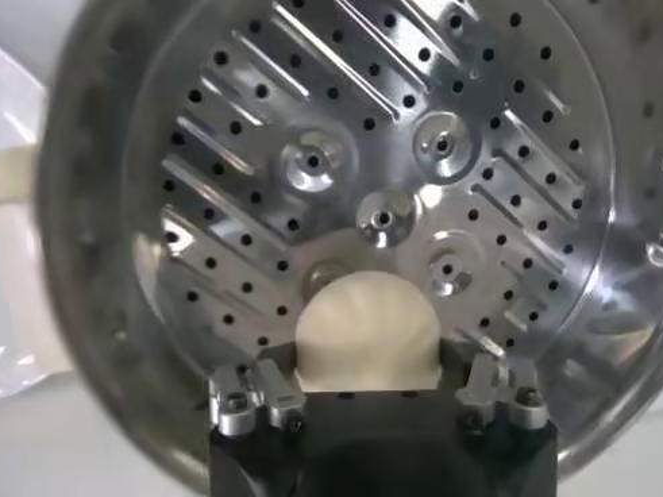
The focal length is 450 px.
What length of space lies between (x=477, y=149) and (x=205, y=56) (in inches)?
5.78

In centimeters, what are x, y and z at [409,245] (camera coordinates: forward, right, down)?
(24.9, 4.4, -0.2)

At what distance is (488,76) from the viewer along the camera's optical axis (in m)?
0.230

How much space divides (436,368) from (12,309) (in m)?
0.199

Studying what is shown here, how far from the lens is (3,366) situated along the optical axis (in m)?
0.403

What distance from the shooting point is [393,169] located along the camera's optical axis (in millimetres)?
239

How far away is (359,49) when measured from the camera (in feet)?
0.740

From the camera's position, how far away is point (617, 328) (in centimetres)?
23.5

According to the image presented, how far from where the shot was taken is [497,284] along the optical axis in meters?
0.259

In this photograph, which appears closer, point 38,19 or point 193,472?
point 193,472

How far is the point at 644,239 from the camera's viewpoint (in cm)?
23.0

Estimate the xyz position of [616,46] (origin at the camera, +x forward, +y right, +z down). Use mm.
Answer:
(210, 140, -99)

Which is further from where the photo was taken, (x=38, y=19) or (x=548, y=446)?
(x=38, y=19)

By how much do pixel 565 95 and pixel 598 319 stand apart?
128 mm

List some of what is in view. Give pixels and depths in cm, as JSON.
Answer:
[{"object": "baozi", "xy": [369, 331], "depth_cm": 22.7}, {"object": "perforated tray", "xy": [517, 204], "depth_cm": 24.8}]

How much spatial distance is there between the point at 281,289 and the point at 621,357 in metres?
0.189

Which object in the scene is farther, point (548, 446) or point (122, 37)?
point (122, 37)

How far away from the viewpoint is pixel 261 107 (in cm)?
22.9
